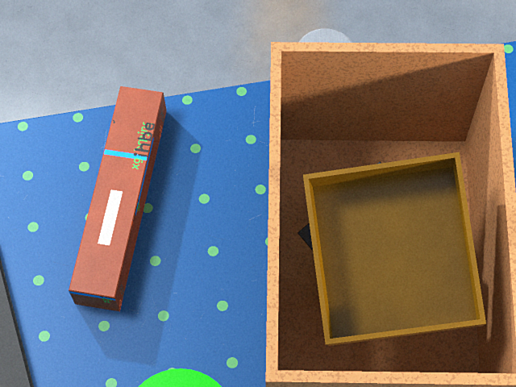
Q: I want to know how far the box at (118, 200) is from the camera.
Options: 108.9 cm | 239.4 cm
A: 108.9 cm
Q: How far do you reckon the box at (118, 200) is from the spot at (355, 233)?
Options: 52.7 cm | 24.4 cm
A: 24.4 cm
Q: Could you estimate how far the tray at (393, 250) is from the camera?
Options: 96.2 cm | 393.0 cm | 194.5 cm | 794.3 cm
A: 96.2 cm
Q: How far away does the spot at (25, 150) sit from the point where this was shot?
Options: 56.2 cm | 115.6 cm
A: 115.6 cm
